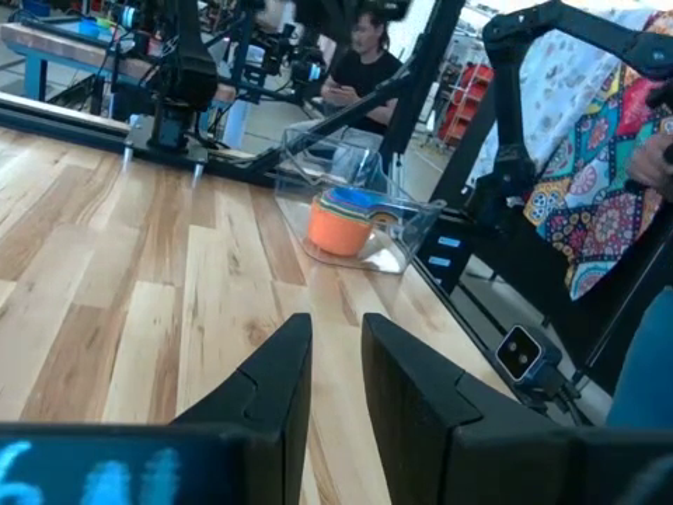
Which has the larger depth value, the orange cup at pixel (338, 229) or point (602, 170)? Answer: point (602, 170)
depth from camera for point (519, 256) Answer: 313.9 cm
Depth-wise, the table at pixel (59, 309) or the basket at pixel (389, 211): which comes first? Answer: the table
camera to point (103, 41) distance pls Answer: 164.1 cm
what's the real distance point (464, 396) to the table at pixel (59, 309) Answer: 35.4 cm
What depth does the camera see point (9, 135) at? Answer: 59.0 cm
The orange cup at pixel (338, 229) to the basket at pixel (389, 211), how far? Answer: 6.5 cm
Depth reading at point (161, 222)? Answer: 51.8 cm
